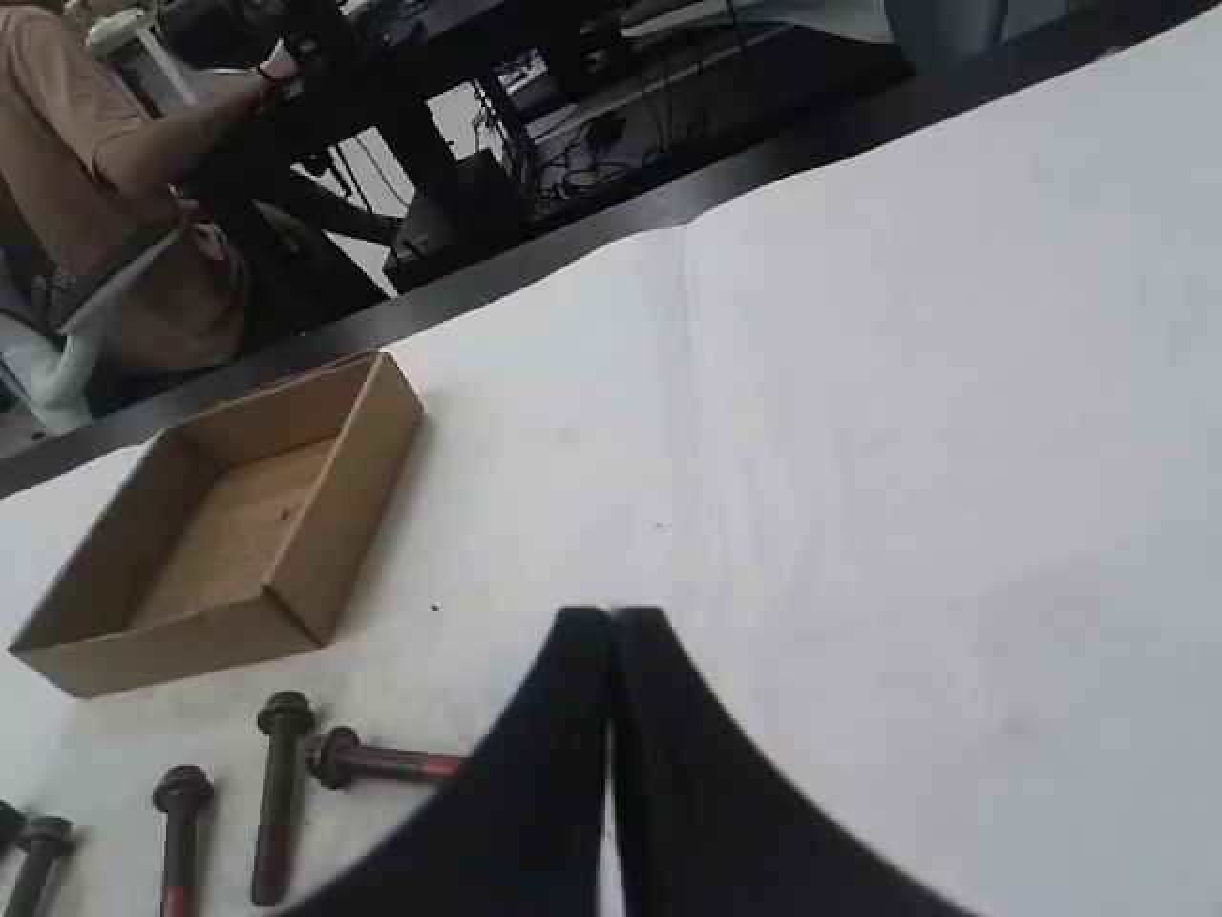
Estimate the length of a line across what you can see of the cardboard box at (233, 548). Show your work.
True size: about 18.2 cm
Edges: (140, 684), (367, 355)
Apparent size = sqrt((367 - 140)^2 + (684 - 355)^2) = 400 px
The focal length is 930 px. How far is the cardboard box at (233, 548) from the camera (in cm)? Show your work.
Depth = focal length * true size / apparent size = 930 * 18.2 / 400 = 42.3 cm
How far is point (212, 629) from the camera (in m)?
0.389
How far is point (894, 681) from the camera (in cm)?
26.4
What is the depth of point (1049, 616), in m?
0.259
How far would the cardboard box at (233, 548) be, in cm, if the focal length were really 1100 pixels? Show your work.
Depth = focal length * true size / apparent size = 1100 * 18.2 / 400 = 50.0 cm
